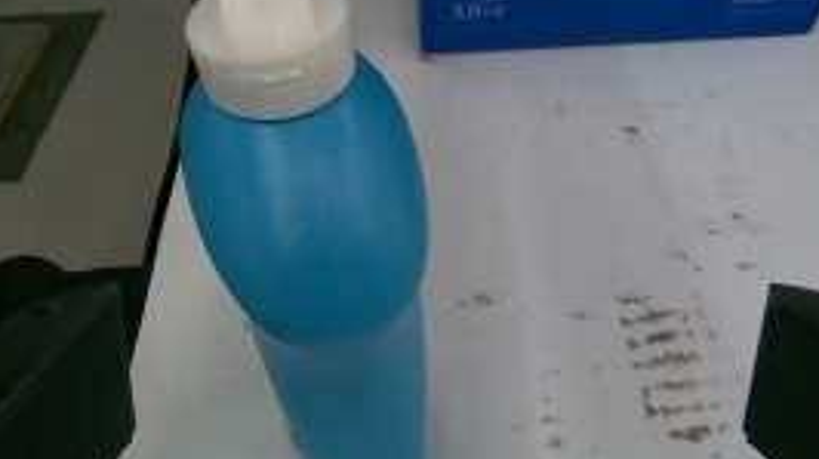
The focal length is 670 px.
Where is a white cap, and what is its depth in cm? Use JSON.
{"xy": [269, 16], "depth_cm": 12.3}
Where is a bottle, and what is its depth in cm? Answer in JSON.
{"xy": [300, 161], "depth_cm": 13.2}
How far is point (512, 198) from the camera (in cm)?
34.8
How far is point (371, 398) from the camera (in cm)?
17.3
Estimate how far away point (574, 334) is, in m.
0.297
